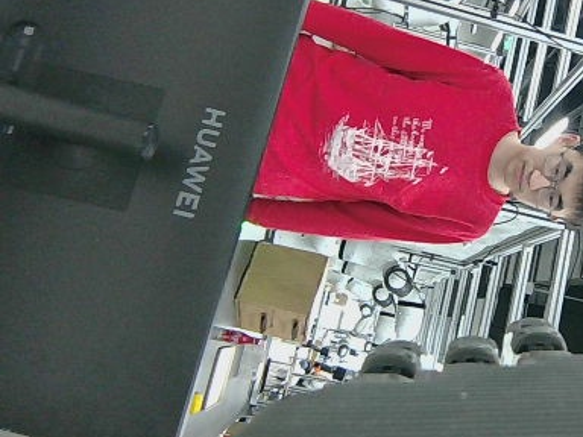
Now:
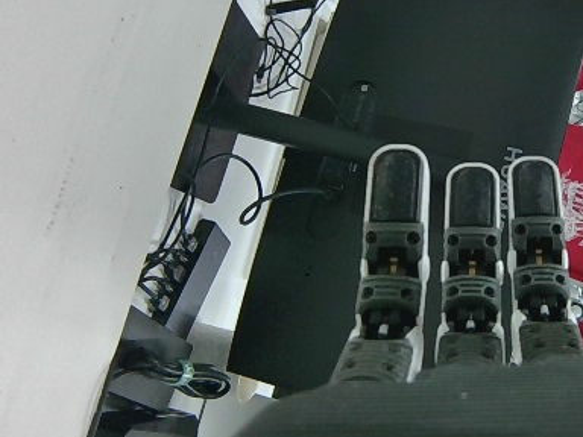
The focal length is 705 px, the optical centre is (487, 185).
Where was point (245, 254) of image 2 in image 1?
out of view
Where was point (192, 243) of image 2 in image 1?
out of view
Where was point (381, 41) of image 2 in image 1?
out of view
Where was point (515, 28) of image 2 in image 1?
out of view
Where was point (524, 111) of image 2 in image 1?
[227, 66]
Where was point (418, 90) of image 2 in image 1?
[100, 36]
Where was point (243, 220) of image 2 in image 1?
out of view
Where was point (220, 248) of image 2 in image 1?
out of view
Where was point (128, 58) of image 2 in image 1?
out of view
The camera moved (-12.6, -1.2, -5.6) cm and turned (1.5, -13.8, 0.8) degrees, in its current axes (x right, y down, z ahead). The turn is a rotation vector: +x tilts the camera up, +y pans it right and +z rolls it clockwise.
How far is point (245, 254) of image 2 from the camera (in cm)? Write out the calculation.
In image 1: out of view, so can't triangulate
Depth ~ 103.4 cm
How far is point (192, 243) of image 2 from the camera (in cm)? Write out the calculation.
In image 1: out of view, so can't triangulate
Depth ~ 87.1 cm
